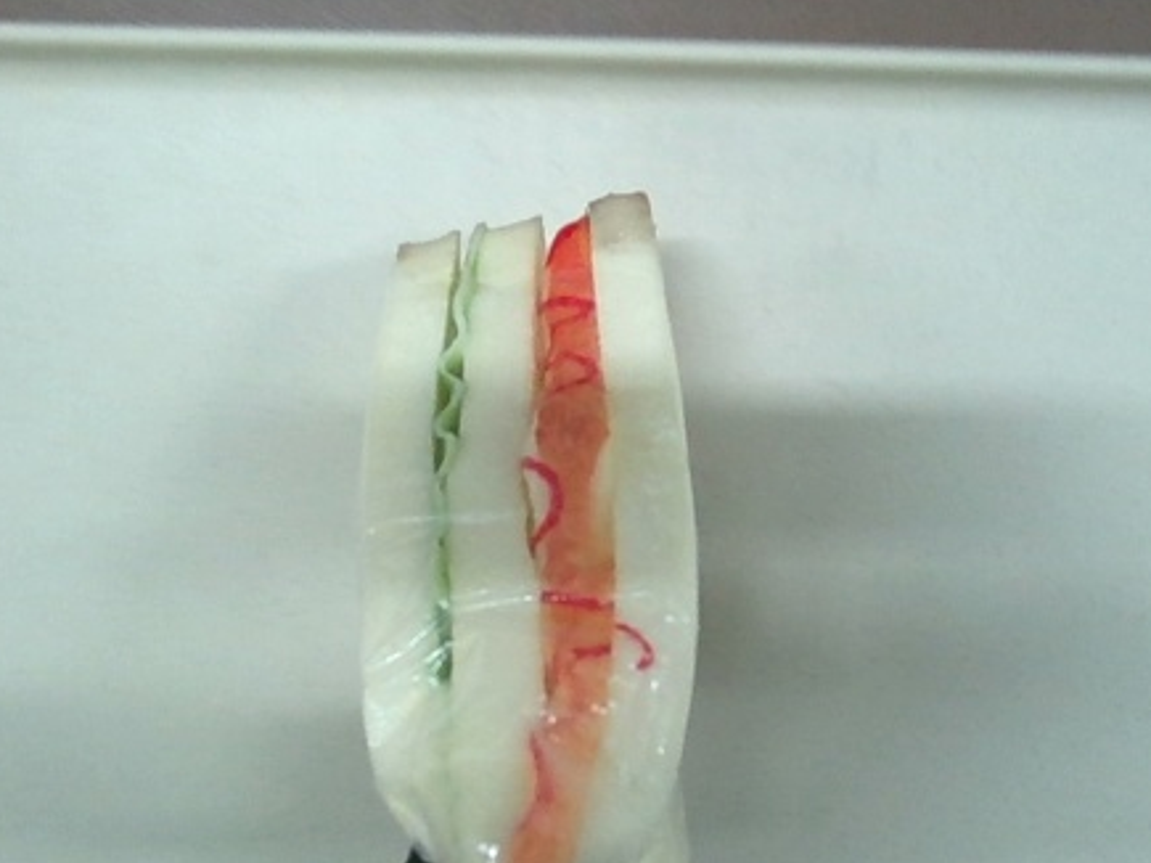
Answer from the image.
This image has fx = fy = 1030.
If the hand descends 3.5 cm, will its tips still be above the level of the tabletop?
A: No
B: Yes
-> B: Yes
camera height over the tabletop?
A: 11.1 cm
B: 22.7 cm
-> B: 22.7 cm
